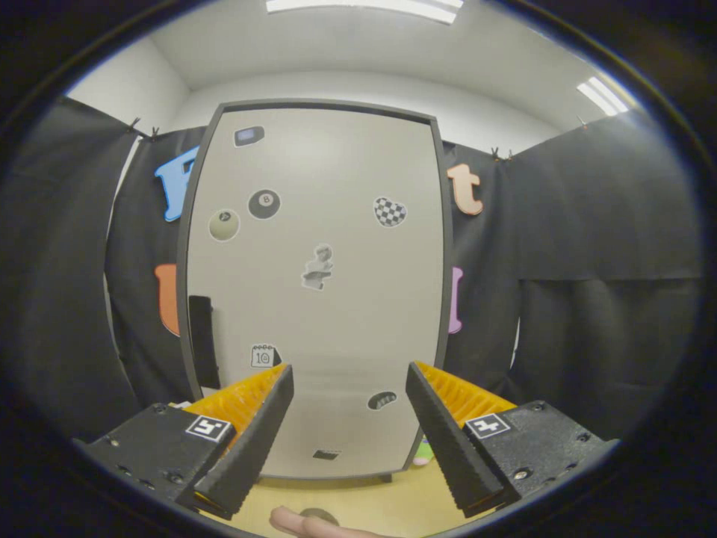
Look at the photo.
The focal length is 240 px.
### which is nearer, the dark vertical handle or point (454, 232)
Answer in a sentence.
Of the dark vertical handle and point (454, 232), the one in front from the camera's view is the dark vertical handle.

